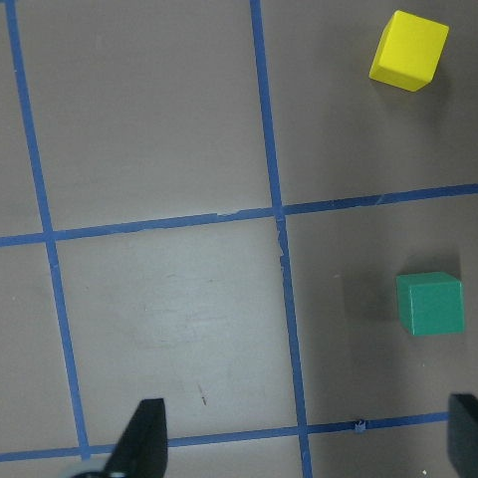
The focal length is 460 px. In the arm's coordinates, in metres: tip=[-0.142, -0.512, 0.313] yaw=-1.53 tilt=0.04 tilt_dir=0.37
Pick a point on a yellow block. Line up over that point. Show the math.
Yellow block: pixel (411, 42)
Where the gripper would land: (286, 273)
Offset right in the picture ≈ 0.112 m
Offset up in the picture ≈ 0.208 m
Picture right, in the arm's axes = (cos(yaw), sin(yaw)) = (cos(-1.53), sin(-1.53)) = (0.041, -0.999)
Picture up, in the arm's axes = (-sin(yaw), cos(yaw)) = (0.999, 0.041)
Move = offset right · picture right + offset up · picture up = 0.112 · (0.041, -0.999) + 0.208 · (0.999, 0.041) = (0.212, -0.103) m
Goal = tip + move = (-0.142, -0.512) + (0.212, -0.103) = (0.070, -0.615) m
Distance to move = √(0.212² + (-0.103)²) = 0.236 m
Lined up before the move (within 0.02 m)? 0.236 ≥ 0.02, so no
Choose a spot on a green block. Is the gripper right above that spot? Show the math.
Green block: pixel (429, 298)
Where the gripper would land: (286, 273)
Offset right in the picture ≈ 0.130 m
Offset up in the picture ≈ -0.018 m
Picture right, in the arm's axes = (cos(yaw), sin(yaw)) = (cos(-1.53), sin(-1.53)) = (0.041, -0.999)
Picture up, in the arm's axes = (-sin(yaw), cos(yaw)) = (0.999, 0.041)
Move = offset right · picture right + offset up · picture up = 0.130 · (0.041, -0.999) + (-0.018) · (0.999, 0.041) = (-0.013, -0.131) m
Goal = tip + move = (-0.142, -0.512) + (-0.013, -0.131) = (-0.155, -0.643) m
Distance to move = √((-0.013)² + (-0.131)²) = 0.132 m
Lined up (within 0.02 m)? 0.132 ≥ 0.02, so no
